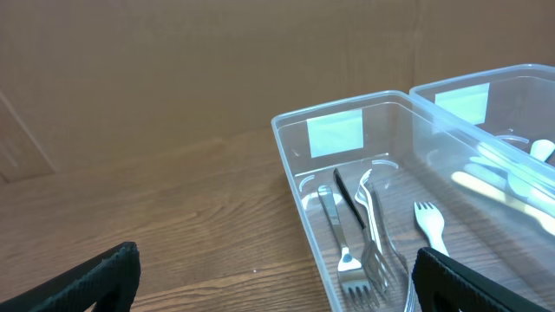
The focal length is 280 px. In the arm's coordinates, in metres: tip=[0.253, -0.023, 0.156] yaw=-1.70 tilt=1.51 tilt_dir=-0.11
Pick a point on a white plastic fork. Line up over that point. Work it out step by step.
White plastic fork: pixel (430, 220)
Spot straight below the gripper: below the picture
Gap right in the picture ≈ 0.138 m
Gap up in the picture ≈ 0.162 m
Picture right, in the arm's axes = (cos(yaw), sin(yaw)) = (cos(-1.70), sin(-1.70)) = (-0.129, -0.992)
Picture up, in the arm's axes = (-sin(yaw), cos(yaw)) = (0.992, -0.129)
Move = gap right × picture right + gap up × picture up = 0.138 × (-0.129, -0.992) + 0.162 × (0.992, -0.129) = (0.143, -0.158) m
Target = tip + move = (0.253, -0.023) + (0.143, -0.158) = (0.396, -0.181) m
Distance to move = √(0.143² + (-0.158)²) = 0.213 m
Lined up already (within 0.02 m)? 0.213 ≥ 0.02, so no
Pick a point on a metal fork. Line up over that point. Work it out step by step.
Metal fork: pixel (351, 274)
Spot straight below the gripper: below the picture
Gap right in the picture ≈ 0.043 m
Gap up in the picture ≈ 0.111 m
Picture right, in the arm's axes = (cos(yaw), sin(yaw)) = (cos(-1.70), sin(-1.70)) = (-0.129, -0.992)
Picture up, in the arm's axes = (-sin(yaw), cos(yaw)) = (0.992, -0.129)
Move = gap right × picture right + gap up × picture up = 0.043 × (-0.129, -0.992) + 0.111 × (0.992, -0.129) = (0.105, -0.057) m
Target = tip + move = (0.253, -0.023) + (0.105, -0.057) = (0.358, -0.080) m
Distance to move = √(0.105² + (-0.057)²) = 0.119 m
Lined up already (within 0.02 m)? 0.119 ≥ 0.02, so no
